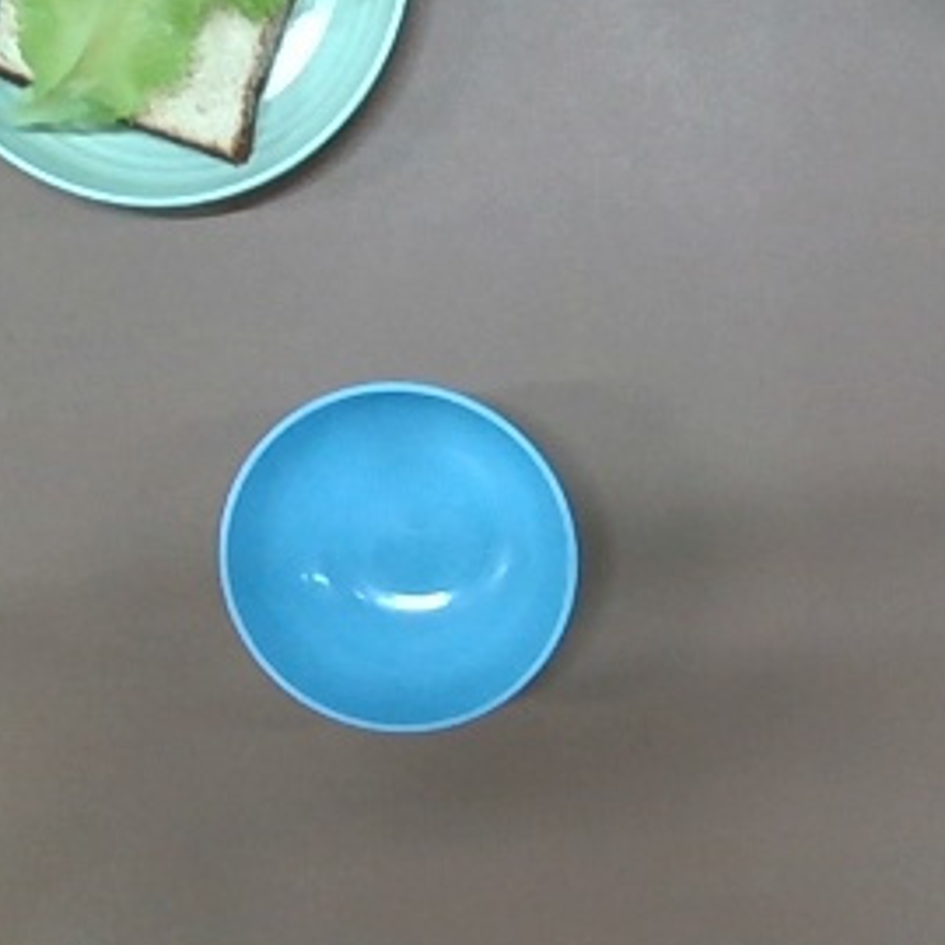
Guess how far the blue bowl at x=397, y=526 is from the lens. 54.9 cm
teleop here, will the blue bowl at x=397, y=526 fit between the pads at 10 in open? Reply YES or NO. YES
